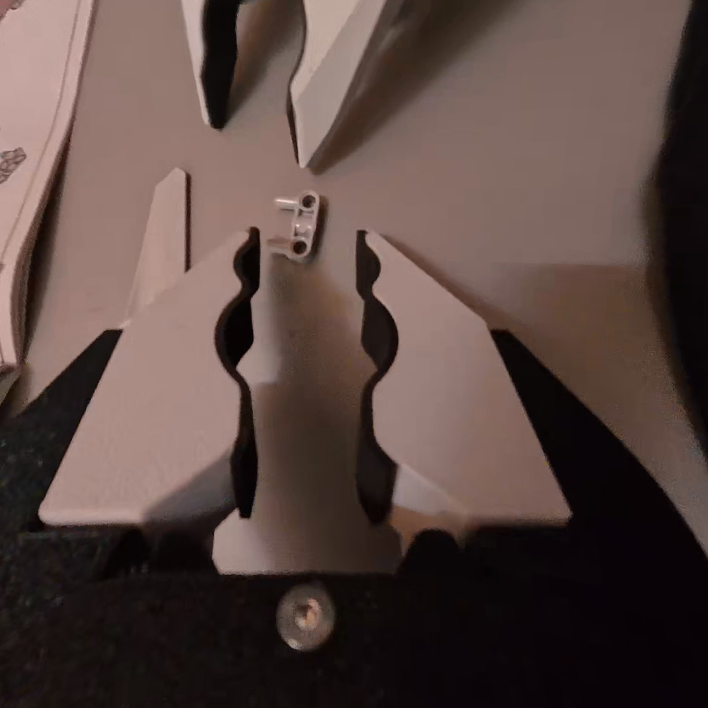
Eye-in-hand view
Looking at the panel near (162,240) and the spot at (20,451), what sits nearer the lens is the spot at (20,451).
